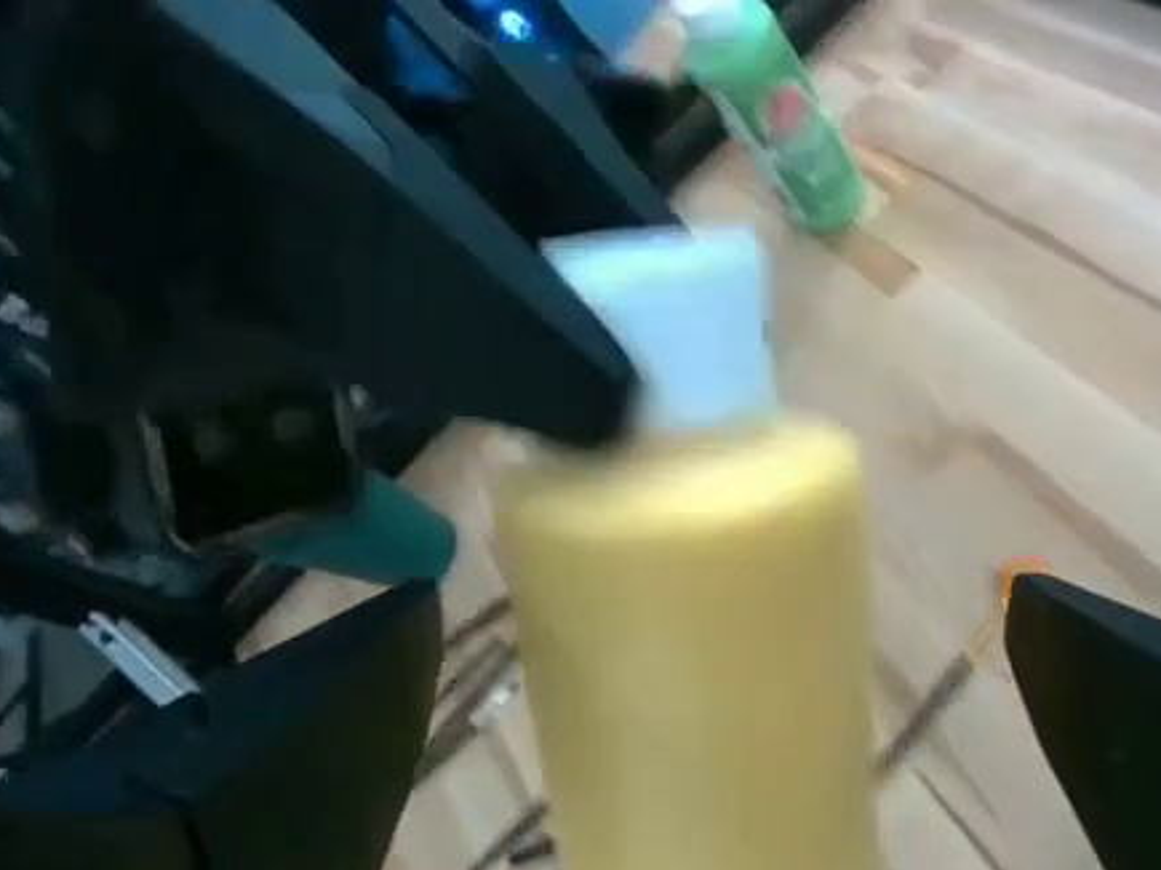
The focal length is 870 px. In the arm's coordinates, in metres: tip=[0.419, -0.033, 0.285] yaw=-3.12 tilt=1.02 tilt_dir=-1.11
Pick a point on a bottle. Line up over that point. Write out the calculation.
Bottle: at (684, 535)
Going straight down, the gripper lands at: (749, 622)
Gap right in the picture: about 0.003 m
Gap up in the picture: about 0.003 m
Picture right, in the arm's axes = (cos(yaw), sin(yaw)) = (cos(-3.12), sin(-3.12)) = (-1.000, -0.022)
Picture up, in the arm's axes = (-sin(yaw), cos(yaw)) = (0.022, -1.000)
Move = gap right * picture right + gap up * picture up = 0.003 * (-1.000, -0.022) + 0.003 * (0.022, -1.000) = (-0.003, -0.003) m
Goal = tip + move = (0.419, -0.033) + (-0.003, -0.003) = (0.416, -0.036) m
Distance to move = sqrt((-0.003)^2 + (-0.003)^2) = 0.004 m
Already lined up (within 0.02 m)? 0.004 < 0.02, so yes
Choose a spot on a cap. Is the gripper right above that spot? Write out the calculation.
Cap: at (673, 284)
Going straight down, the gripper lands at: (749, 622)
Gap right in the picture: about 0.008 m, ignoring height (the point only appears left of the landing spot because of the viewpoint)
Gap up in the picture: about 0.031 m
Picture right, in the arm's axes = (cos(yaw), sin(yaw)) = (cos(-3.12), sin(-3.12)) = (-1.000, -0.022)
Picture up, in the arm's axes = (-sin(yaw), cos(yaw)) = (0.022, -1.000)
Move = gap right * picture right + gap up * picture up = 0.008 * (-1.000, -0.022) + 0.031 * (0.022, -1.000) = (-0.007, -0.031) m
Goal = tip + move = (0.419, -0.033) + (-0.007, -0.031) = (0.412, -0.064) m
Distance to move = sqrt((-0.007)^2 + (-0.031)^2) = 0.032 m
Lined up (within 0.02 m)? 0.032 >= 0.02, so no
